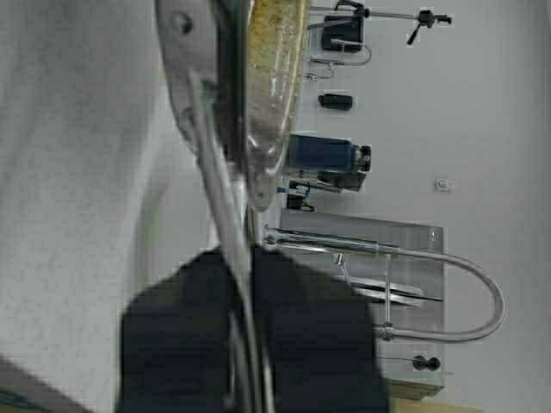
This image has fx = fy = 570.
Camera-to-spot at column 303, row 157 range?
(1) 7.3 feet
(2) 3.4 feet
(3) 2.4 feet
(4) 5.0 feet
(4)

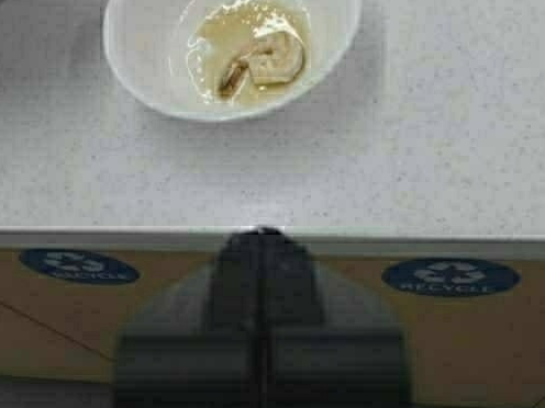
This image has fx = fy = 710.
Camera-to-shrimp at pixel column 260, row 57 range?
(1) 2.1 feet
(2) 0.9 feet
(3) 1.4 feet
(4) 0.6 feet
(3)

